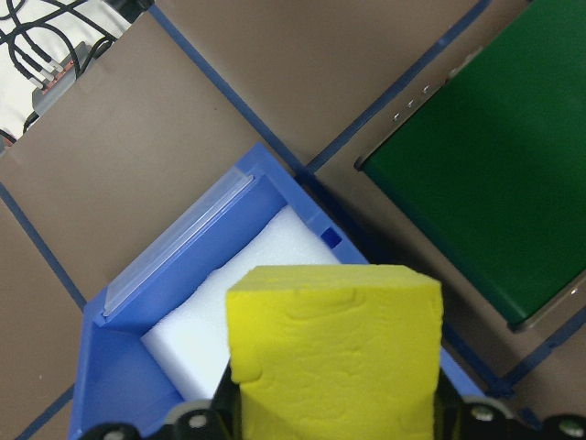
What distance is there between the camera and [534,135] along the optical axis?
11.21 inches

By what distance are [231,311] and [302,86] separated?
31.2 cm

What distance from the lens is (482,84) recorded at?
0.295 meters

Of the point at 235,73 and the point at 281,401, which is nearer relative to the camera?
the point at 281,401

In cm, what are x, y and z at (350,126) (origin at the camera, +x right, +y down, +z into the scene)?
(4.8, -8.5, 38.0)

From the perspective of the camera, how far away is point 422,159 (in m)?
0.298

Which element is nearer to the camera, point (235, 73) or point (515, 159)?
point (515, 159)

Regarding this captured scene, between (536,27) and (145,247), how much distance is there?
1.203 feet

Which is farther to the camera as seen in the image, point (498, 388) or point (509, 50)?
point (498, 388)

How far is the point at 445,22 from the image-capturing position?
1.222 feet

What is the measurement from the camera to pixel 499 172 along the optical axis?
0.287 metres

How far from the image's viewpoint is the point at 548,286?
0.274 m

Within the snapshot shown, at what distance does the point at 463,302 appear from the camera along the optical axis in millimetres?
347

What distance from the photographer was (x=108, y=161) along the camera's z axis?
1.385ft

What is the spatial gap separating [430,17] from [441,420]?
0.356m

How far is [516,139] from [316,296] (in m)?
0.234

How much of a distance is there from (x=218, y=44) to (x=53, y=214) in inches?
9.33

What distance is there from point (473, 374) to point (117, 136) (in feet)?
1.285

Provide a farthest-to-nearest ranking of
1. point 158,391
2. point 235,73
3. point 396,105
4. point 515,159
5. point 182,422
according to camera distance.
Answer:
point 235,73 → point 396,105 → point 158,391 → point 515,159 → point 182,422

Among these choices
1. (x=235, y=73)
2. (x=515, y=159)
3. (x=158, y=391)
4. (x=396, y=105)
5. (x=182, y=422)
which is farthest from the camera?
(x=235, y=73)

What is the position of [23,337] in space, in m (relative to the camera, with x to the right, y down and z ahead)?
(-0.273, 0.117, 0.422)

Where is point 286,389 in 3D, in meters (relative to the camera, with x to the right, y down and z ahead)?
(-0.003, 0.049, 0.122)

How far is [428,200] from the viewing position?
0.295 m
